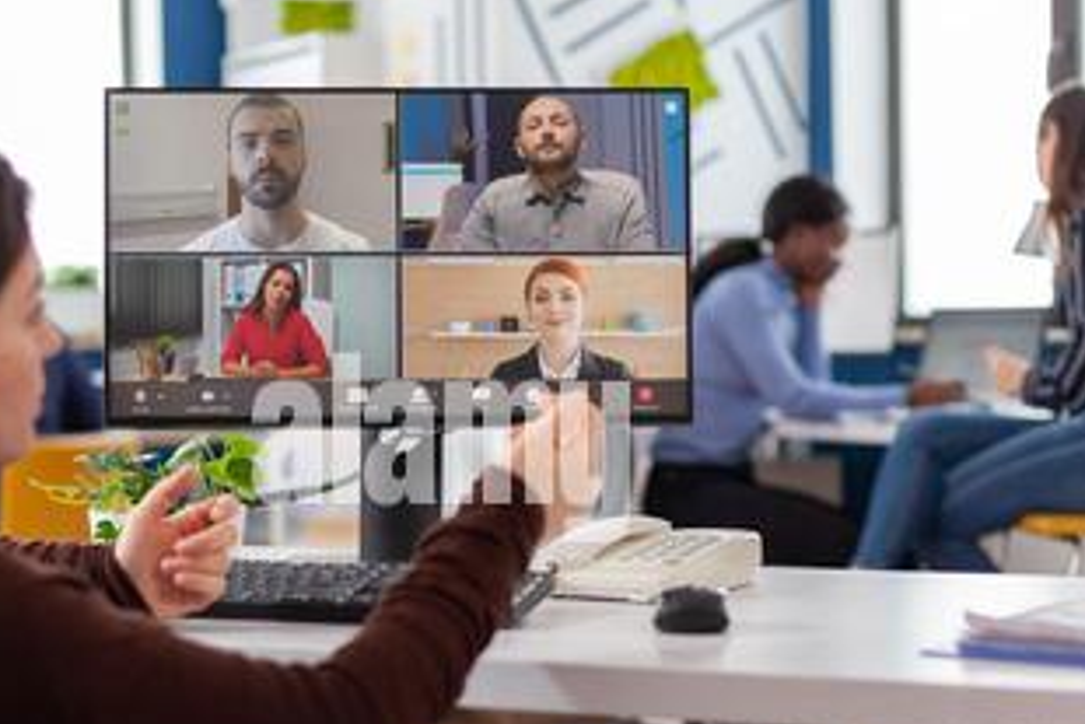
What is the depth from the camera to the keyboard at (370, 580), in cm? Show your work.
Edges: (227, 589), (549, 596)
Real span parallel to the image plane ≈ 26.5 cm
Span in pixels = √((549 − 227)² + (596 − 589)²) = 322 px
Focal length ≈ 2260 px
Distance from the camera = focal length × real span ÷ span in pixels = 2260 × 26.5 ÷ 322 = 186.0 cm
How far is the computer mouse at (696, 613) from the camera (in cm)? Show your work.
Edges: (653, 619), (730, 619)
Real span parallel to the image plane ≈ 6.0 cm
Span in pixels = 730 − 653 = 77 px
Distance from the camera = focal length × real span ÷ span in pixels = 2260 × 6.0 ÷ 77 = 176.1 cm
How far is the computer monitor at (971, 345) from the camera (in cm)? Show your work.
Edges: (921, 351), (1039, 351)
Real span parallel to the image plane ≈ 26.4 cm
Span in pixels = 1039 − 921 = 118 px
Distance from the camera = focal length × real span ÷ span in pixels = 2260 × 26.4 ÷ 118 = 505.6 cm
